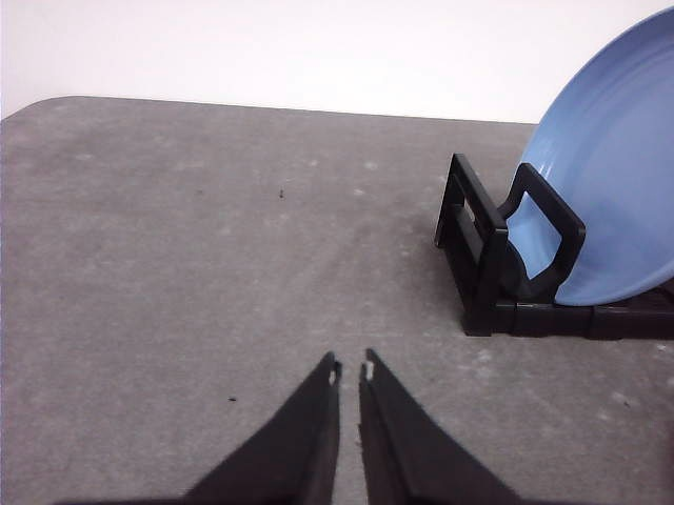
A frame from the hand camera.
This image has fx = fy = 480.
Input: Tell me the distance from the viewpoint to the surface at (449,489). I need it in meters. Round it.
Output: 0.07m.
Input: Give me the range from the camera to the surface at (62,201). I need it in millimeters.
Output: 420mm.
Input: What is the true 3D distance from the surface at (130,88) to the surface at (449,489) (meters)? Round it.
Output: 0.74m.
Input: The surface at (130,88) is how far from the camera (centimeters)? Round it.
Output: 68cm.
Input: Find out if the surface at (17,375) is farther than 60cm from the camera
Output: No.
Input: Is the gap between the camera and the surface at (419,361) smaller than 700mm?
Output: Yes.
